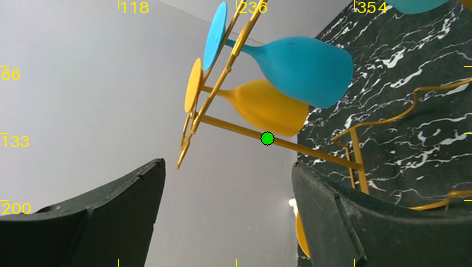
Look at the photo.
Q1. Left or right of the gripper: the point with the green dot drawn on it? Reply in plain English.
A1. I'm going with right.

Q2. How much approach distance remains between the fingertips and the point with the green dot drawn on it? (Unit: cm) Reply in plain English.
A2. Roughly 13.2 centimetres ahead of the tips.

